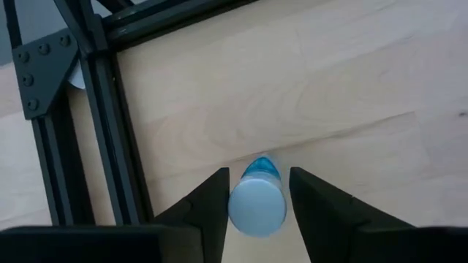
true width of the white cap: 2.2 centimeters.
